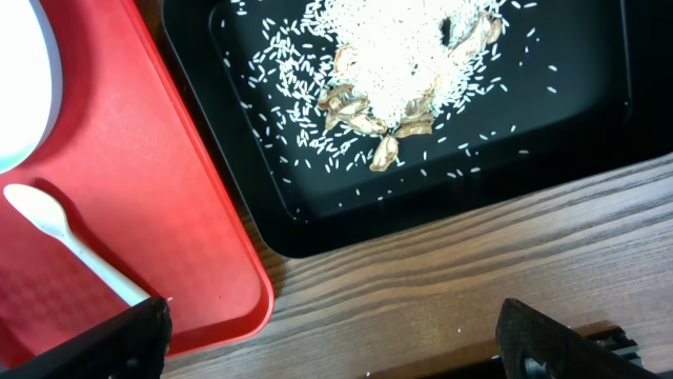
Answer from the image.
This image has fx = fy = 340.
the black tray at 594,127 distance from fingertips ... 23.1 centimeters.
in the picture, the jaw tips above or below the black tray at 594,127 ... Below.
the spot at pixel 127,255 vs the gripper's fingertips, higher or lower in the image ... Higher.
